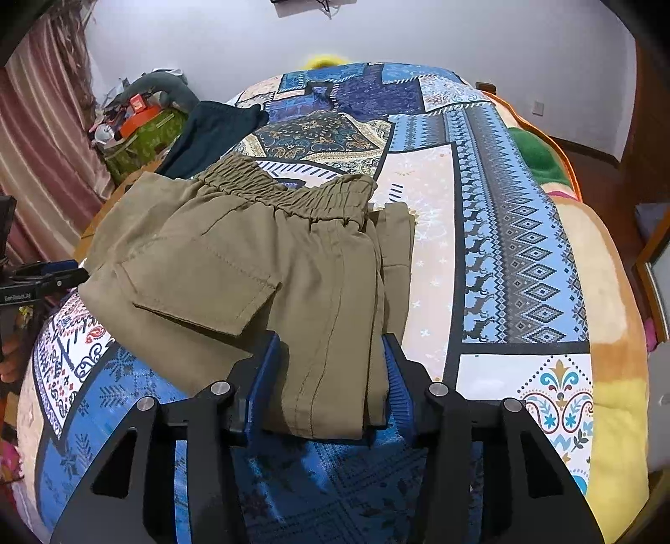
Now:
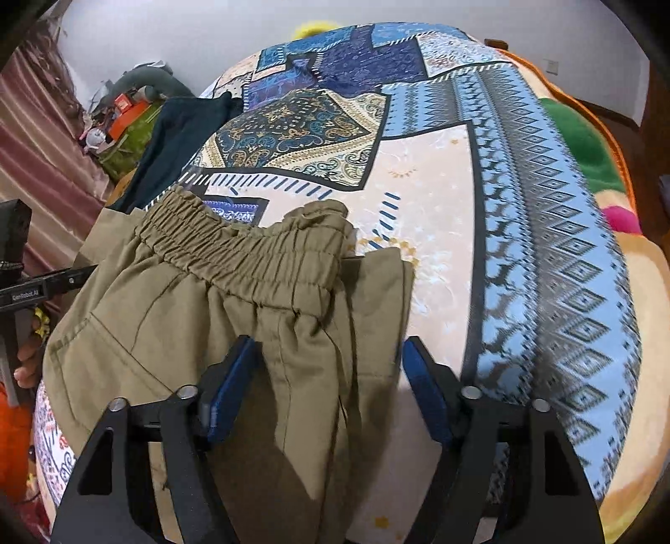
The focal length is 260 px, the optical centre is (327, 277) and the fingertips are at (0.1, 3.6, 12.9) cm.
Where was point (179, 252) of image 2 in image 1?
[244, 191]
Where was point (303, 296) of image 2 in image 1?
[350, 211]
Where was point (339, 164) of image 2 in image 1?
[357, 165]
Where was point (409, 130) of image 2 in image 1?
[409, 148]
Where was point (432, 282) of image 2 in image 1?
[428, 228]
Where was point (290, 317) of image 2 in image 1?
[342, 222]
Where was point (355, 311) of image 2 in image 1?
[379, 233]
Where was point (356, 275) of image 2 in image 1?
[376, 219]
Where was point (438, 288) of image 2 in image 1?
[432, 230]
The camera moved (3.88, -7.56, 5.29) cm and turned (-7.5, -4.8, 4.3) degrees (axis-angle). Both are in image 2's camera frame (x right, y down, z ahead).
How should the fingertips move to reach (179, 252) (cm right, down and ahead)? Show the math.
In image 1: (244, 191)
Lens distortion: large, but it mostly cancels out here
Without the rotation = (244, 191) rotated by (7.5, 4.8, -4.3) degrees = (256, 160)
Disparity in y = 160 − 252 = -92 px
Pixels from centre = 160 − 277 = -117 px
Depth = (focal length × move down − pixels from centre × move ahead) ÷ disparity = (260 × (-7.56) − (-117) × 5.29) ÷ (-92) = (-1965.6 − (-618.93)) ÷ (-92) = -1346.67 ÷ (-92) = 14.6 cm
Right of the camera ≈ -9.4 cm
Down from the camera ≈ -1.6 cm
Offset = (right, down, depth) − fingertips = (-9.4, -1.6, 14.6) − (0.1, 3.6, 12.9) = (-9.5, -5.2, 1.7) cm
Between the fingers? no
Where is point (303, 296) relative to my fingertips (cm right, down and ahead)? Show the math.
In image 1: (350, 211)
Lens distortion: small
Without the rotation = (350, 211) rotated by (7.5, 4.8, -4.3) degrees = (367, 170)
Disparity in y = 170 − 296 = -126 px
Pixels from centre = 170 − 277 = -107 px
Depth = (focal length × move down − pixels from centre × move ahead) ÷ disparity = (260 × (-7.56) − (-107) × 5.29) ÷ (-126) = (-1965.6 − (-566.03)) ÷ (-126) = -1399.57 ÷ (-126) = 11.1 cm
Right of the camera = (x − centre x) × depth ÷ focal length = (303 − 327) × 11.1 ÷ 260 = -1.0 cm
Down from the camera = (y − centre y) × depth ÷ focal length = (296 − 277) × 11.1 ÷ 260 = 0.8 cm
Offset = (right, down, depth) − fingertips = (-1.0, 0.8, 11.1) − (0.1, 3.6, 12.9) = (-1.1, -2.8, -1.8) cm
Between the fingers? no
